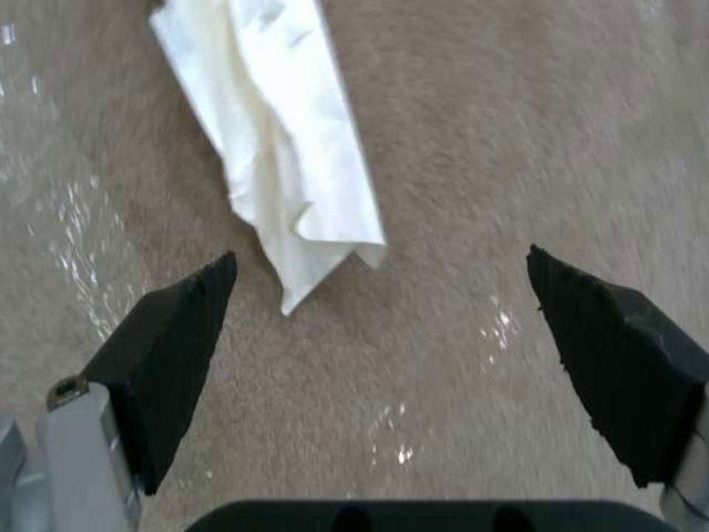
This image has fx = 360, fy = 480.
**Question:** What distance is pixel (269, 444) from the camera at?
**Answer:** 22.2 cm.

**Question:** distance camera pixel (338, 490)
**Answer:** 23.8 cm.

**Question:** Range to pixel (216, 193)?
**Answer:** 21.1 cm.

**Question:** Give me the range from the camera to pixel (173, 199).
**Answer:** 20.3 cm.

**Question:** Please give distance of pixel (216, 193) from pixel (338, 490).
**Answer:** 16.2 cm.

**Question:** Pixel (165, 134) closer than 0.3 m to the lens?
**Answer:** Yes.

